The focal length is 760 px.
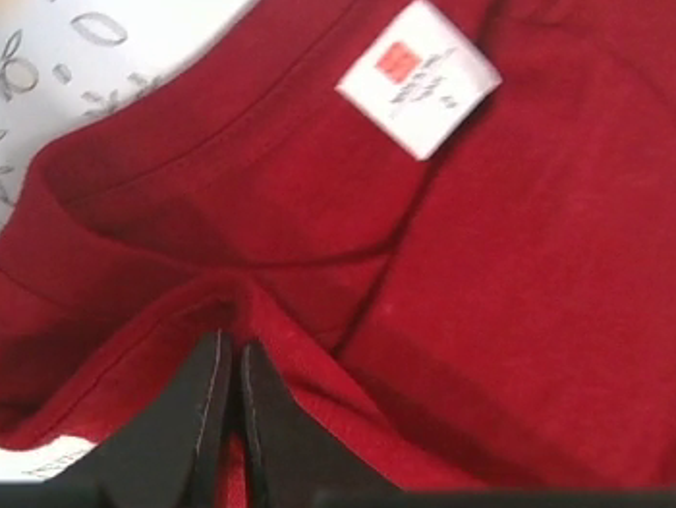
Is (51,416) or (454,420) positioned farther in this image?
(454,420)

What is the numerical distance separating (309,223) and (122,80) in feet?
0.18

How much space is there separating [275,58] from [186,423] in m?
0.09

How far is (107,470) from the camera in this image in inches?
3.09

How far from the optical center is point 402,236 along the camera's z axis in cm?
19.7

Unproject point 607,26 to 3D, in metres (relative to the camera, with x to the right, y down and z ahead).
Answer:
(0.063, -0.054, 0.190)

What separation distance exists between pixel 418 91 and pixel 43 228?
0.09 metres

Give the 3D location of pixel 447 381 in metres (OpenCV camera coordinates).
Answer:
(0.031, 0.037, 0.224)

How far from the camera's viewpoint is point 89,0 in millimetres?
145

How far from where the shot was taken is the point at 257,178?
0.571 feet

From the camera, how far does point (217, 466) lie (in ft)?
0.27

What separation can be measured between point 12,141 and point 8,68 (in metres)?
0.02

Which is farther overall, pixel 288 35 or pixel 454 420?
pixel 454 420

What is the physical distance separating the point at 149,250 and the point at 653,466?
7.67 inches

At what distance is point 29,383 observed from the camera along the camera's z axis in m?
0.17

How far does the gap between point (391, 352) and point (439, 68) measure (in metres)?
0.08

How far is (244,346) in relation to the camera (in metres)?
0.14

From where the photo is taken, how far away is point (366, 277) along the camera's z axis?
19.8 cm

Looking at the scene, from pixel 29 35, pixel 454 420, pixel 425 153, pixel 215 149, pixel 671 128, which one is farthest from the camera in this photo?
pixel 454 420

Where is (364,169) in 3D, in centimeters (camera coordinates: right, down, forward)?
(0.6, -2.0, 18.3)

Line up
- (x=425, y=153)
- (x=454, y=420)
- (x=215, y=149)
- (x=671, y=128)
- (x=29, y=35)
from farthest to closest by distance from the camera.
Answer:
(x=454, y=420) > (x=671, y=128) > (x=425, y=153) > (x=215, y=149) > (x=29, y=35)

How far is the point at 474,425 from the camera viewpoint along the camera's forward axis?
235 millimetres
